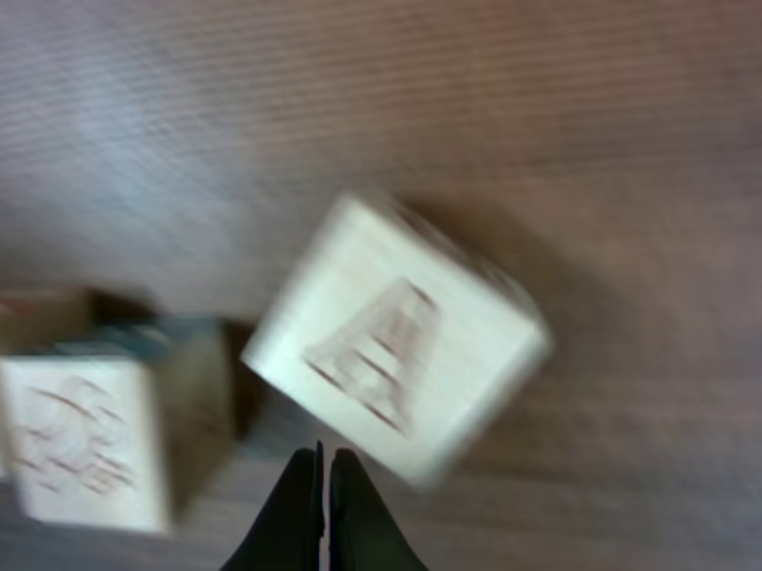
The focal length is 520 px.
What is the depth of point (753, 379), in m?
0.086
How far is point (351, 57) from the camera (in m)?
0.094
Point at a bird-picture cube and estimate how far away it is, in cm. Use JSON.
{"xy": [119, 395], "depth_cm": 8.3}
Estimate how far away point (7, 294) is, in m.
0.122
